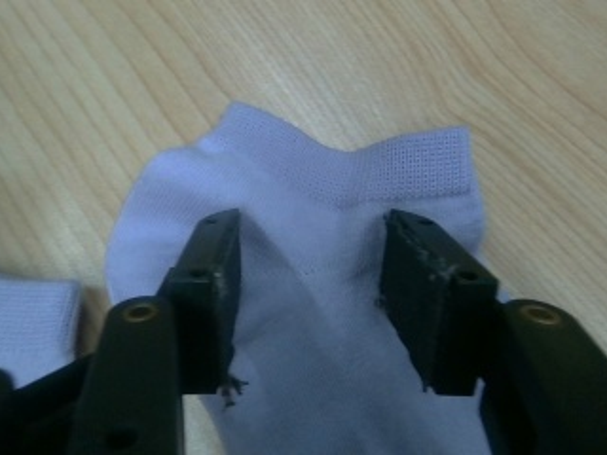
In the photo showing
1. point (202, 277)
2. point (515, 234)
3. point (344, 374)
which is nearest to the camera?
point (202, 277)

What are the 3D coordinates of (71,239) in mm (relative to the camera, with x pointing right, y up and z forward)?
(-65, -3, 110)

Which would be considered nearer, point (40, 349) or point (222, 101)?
point (40, 349)

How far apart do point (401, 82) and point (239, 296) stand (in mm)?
83

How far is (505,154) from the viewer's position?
0.407 feet

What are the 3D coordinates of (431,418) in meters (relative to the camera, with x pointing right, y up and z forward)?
(0.026, -0.040, 0.088)

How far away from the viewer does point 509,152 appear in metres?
0.124

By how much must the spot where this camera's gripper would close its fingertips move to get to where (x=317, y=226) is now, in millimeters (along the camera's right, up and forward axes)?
(3, 9, -16)

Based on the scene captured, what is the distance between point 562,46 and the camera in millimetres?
135

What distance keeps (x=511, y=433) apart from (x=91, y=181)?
0.114 meters

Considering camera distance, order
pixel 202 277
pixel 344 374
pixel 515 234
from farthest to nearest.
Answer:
pixel 515 234, pixel 344 374, pixel 202 277

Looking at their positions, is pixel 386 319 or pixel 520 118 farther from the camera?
pixel 520 118

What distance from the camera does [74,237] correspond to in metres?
0.110

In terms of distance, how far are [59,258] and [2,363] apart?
33 millimetres

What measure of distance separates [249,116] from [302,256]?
0.049 meters

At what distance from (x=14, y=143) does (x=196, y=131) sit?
0.055 m

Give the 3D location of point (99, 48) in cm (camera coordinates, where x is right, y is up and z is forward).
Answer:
(-6.5, 5.7, 12.6)

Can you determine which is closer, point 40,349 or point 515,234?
point 40,349

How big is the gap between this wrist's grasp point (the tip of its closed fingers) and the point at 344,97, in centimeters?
5.1

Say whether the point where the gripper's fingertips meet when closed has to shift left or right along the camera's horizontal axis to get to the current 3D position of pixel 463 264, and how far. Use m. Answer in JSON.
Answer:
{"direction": "right", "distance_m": 0.028}

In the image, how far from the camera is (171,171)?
99 millimetres

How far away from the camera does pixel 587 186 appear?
0.123m

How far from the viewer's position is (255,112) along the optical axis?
12.1 cm

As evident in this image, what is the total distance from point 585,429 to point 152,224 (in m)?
0.086

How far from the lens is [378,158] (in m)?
0.101

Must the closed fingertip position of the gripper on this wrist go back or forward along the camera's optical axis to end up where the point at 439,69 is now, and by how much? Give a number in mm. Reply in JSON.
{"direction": "forward", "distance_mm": 18}

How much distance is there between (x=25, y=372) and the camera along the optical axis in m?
0.083
